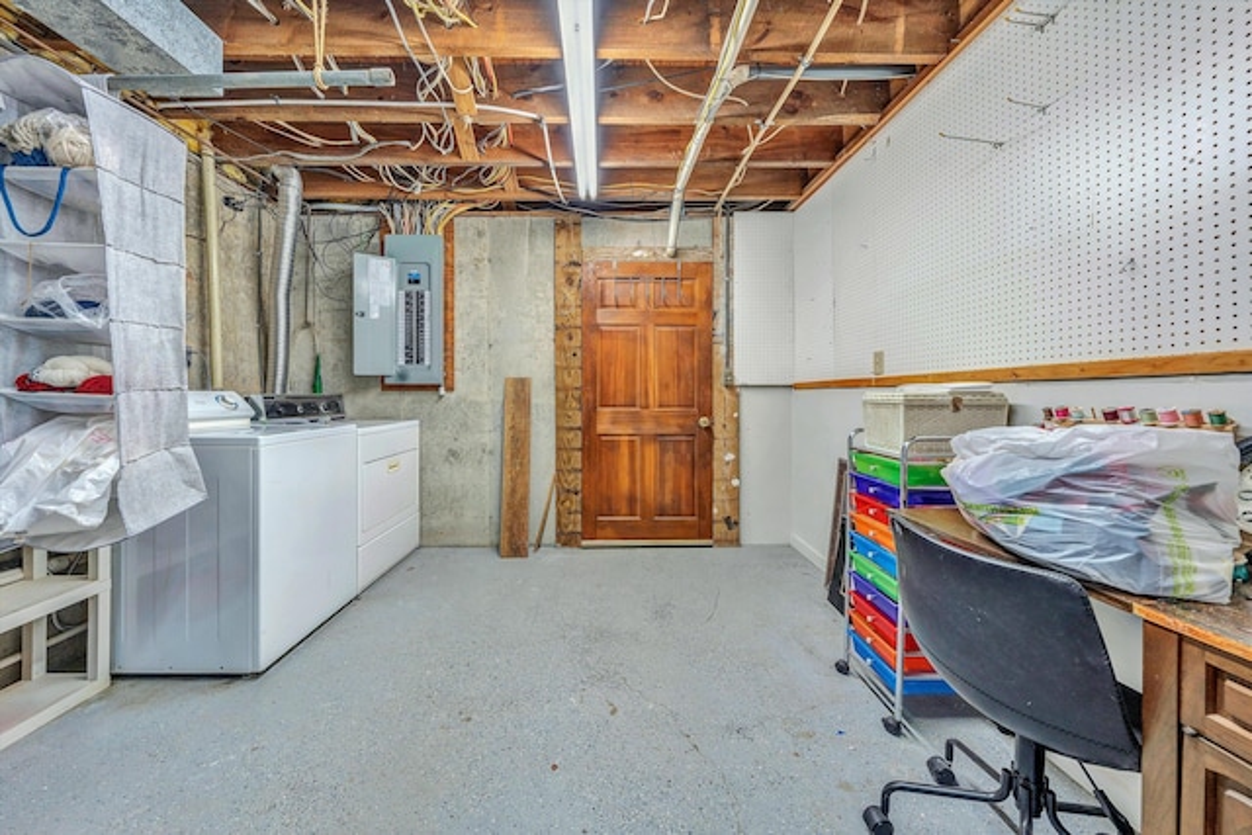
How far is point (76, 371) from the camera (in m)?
1.599
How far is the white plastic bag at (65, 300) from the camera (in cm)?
158.7
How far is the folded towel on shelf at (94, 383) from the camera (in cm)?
160.4
